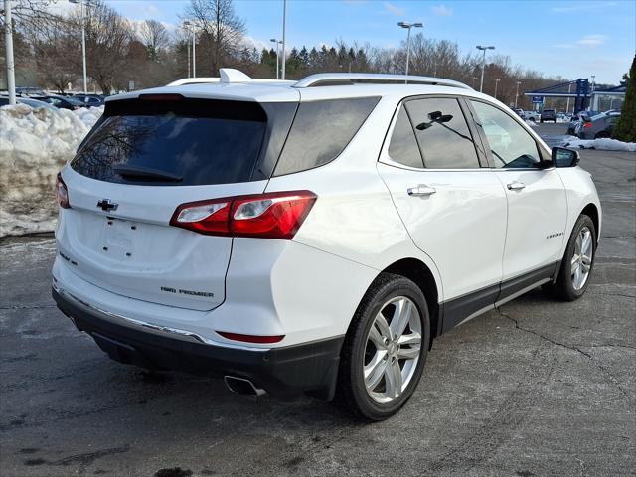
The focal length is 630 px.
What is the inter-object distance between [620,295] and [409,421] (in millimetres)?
3360

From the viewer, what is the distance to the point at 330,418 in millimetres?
3484

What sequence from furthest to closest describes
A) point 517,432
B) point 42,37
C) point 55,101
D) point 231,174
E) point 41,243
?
point 55,101, point 42,37, point 41,243, point 517,432, point 231,174

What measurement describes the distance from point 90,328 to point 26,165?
5397 millimetres

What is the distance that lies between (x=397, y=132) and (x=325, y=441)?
169 cm

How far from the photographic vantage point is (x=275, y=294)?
8.89ft

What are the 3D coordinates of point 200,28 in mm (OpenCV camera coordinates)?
(-9988, -17826, 53531)

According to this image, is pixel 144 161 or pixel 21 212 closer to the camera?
pixel 144 161

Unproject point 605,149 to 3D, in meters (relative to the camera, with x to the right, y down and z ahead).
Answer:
(10.09, -3.12, 22.12)

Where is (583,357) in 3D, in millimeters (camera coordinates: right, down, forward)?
(1848, 825, 4387)

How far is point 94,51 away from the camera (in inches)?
2297

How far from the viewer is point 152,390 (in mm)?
3801

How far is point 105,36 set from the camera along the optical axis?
197ft

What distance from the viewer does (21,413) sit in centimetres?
345

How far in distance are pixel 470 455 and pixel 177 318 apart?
5.20 feet

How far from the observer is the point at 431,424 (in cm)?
343

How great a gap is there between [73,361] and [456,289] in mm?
2533

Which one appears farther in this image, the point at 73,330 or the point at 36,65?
the point at 36,65

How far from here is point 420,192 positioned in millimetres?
3439

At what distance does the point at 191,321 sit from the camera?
2.81 metres

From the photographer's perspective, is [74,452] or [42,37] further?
[42,37]

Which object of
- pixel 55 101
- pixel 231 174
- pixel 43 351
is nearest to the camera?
pixel 231 174

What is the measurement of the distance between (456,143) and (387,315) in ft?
4.17
